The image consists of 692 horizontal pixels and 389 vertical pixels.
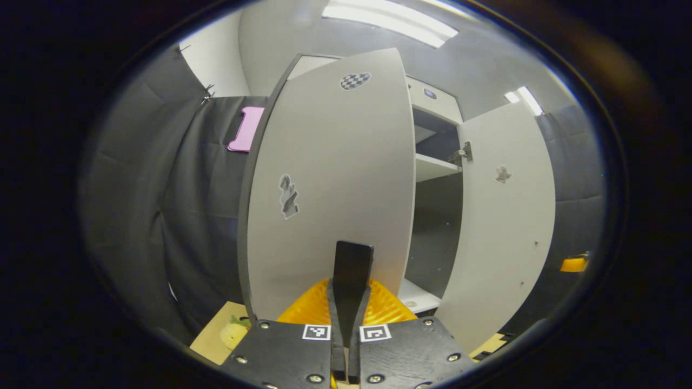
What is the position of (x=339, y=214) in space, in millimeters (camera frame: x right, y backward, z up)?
(-5, -166, -18)

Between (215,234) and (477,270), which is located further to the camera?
(215,234)

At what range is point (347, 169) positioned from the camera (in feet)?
0.546

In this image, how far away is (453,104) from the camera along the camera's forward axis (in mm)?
375

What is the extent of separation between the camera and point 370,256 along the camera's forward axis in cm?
11.9

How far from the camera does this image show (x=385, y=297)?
9.9cm

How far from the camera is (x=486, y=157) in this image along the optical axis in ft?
0.998

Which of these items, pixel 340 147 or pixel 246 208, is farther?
pixel 246 208

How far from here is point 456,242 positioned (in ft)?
1.319

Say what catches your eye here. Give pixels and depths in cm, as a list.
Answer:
- shelf (432,166): 36.9 cm

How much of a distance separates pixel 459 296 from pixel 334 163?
491mm

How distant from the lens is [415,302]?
42.2 cm

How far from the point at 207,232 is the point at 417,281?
2.978ft

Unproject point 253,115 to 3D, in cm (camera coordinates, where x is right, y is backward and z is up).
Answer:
(-48.1, -72.4, 49.2)

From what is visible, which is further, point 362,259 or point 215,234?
point 215,234

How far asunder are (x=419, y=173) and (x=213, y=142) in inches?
36.21

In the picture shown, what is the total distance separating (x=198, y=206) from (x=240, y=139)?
0.416 metres

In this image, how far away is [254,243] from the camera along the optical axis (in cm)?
21.9
